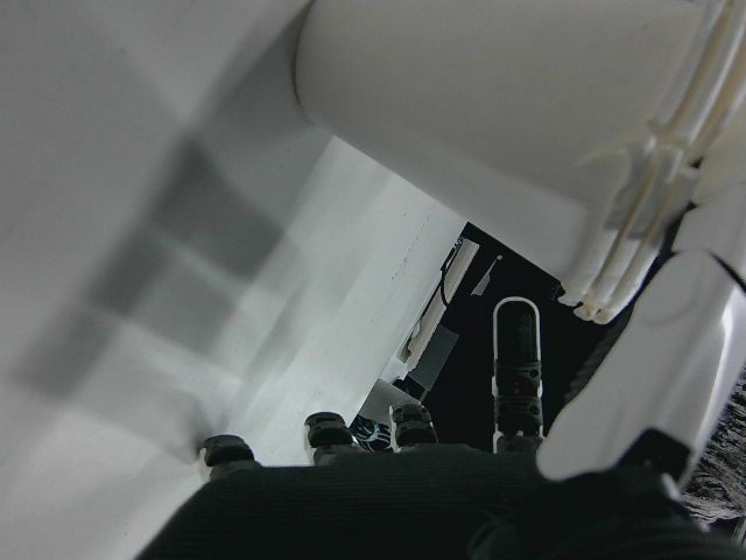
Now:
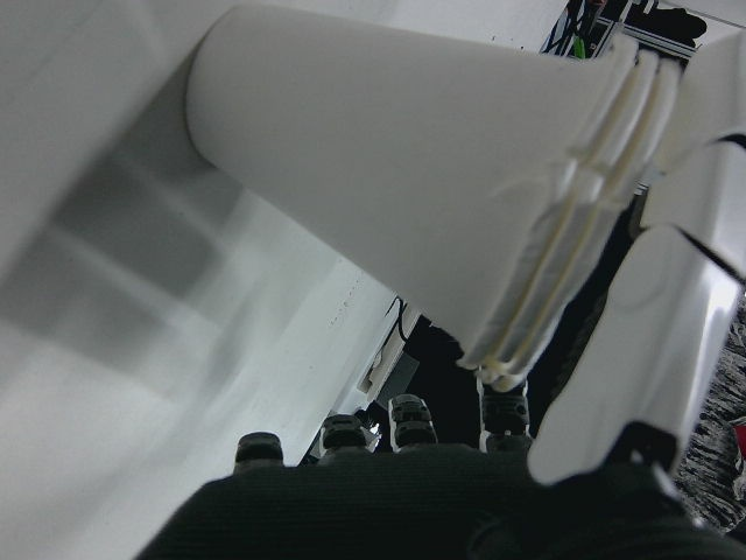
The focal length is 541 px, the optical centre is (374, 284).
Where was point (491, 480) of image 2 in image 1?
on the gripper
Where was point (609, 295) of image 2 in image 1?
on the gripper
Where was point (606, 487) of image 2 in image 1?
on the gripper
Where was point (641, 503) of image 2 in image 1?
on the gripper
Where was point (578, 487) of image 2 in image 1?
on the gripper
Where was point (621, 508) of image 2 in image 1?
on the gripper
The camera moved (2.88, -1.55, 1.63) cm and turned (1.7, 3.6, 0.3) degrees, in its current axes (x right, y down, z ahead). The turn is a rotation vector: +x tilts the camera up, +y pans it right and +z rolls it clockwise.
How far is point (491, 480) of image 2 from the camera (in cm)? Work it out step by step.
In image 1: it moves with the camera, so can't triangulate
Depth by eye ≈ 8.5 cm
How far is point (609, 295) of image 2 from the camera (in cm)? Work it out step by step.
In image 1: it moves with the camera, so can't triangulate
Depth by eye ≈ 8.4 cm
